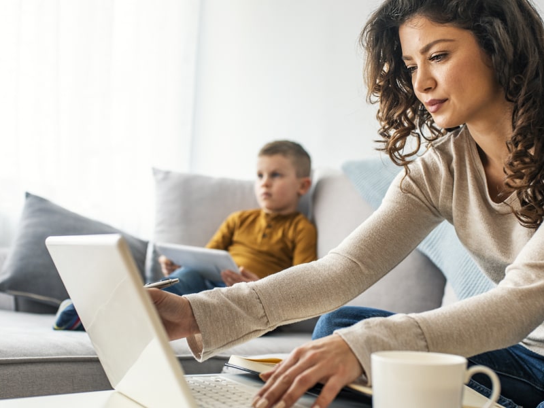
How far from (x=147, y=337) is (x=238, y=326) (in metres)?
0.26

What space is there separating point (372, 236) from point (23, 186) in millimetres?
1757

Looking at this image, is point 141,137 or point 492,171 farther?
point 141,137

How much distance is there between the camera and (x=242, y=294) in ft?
2.95

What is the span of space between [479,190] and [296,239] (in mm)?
1012

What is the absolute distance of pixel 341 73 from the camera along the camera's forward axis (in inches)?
96.9

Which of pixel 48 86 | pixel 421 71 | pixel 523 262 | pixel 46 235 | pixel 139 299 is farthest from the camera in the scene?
pixel 48 86

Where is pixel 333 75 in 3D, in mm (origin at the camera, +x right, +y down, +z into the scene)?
(230, -480, 2494)

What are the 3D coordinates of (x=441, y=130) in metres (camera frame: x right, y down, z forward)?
(0.32, -0.14, 1.27)

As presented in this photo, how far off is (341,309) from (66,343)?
585mm

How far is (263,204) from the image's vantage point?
2158 mm

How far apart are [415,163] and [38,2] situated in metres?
1.84

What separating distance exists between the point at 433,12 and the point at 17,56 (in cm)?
182

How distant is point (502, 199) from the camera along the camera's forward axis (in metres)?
1.09

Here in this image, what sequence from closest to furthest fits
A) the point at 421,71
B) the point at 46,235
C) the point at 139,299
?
the point at 139,299 → the point at 421,71 → the point at 46,235

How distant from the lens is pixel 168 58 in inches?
116

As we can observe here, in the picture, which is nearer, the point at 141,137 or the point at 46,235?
the point at 46,235

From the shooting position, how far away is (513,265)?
78cm

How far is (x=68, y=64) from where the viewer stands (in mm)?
2597

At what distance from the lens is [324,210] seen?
207 cm

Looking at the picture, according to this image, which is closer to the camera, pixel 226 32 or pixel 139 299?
pixel 139 299

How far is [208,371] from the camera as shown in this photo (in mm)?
1422

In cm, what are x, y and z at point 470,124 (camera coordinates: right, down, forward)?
(33, -13, 111)
